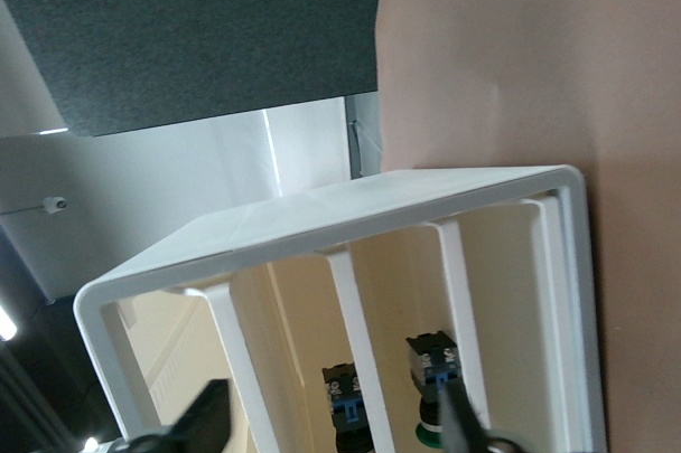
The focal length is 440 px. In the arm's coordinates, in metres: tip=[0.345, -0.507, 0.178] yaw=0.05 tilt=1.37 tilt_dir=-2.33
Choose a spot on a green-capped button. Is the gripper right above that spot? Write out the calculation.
Green-capped button: pixel (431, 395)
Where the gripper would land: right of the picture
Offset right in the picture ≈ -0.046 m
Offset up in the picture ≈ -0.137 m
Picture right, in the arm's axes = (cos(yaw), sin(yaw)) = (cos(0.05), sin(0.05)) = (0.999, 0.050)
Picture up, in the arm's axes = (-sin(yaw), cos(yaw)) = (-0.050, 0.999)
Move = offset right × picture right + offset up × picture up = -0.046 × (0.999, 0.050) + (-0.137) × (-0.050, 0.999) = (-0.039, -0.139) m
New position = tip + move = (0.345, -0.507) + (-0.039, -0.139) = (0.306, -0.646) m
Length of the move = √((-0.039)² + (-0.139)²) = 0.144 m
Lined up (within 0.02 m)? 0.144 ≥ 0.02, so no
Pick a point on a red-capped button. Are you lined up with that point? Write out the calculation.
Red-capped button: pixel (354, 418)
Where the gripper would land: right of the picture
Offset right in the picture ≈ -0.049 m
Offset up in the picture ≈ -0.144 m
Picture right, in the arm's axes = (cos(yaw), sin(yaw)) = (cos(0.05), sin(0.05)) = (0.999, 0.050)
Picture up, in the arm's axes = (-sin(yaw), cos(yaw)) = (-0.050, 0.999)
Move = offset right × picture right + offset up × picture up = -0.049 × (0.999, 0.050) + (-0.144) × (-0.050, 0.999) = (-0.042, -0.146) m
New position = tip + move = (0.345, -0.507) + (-0.042, -0.146) = (0.303, -0.653) m
Length of the move = √((-0.042)² + (-0.146)²) = 0.152 m
Lined up (within 0.02 m)? 0.152 ≥ 0.02, so no
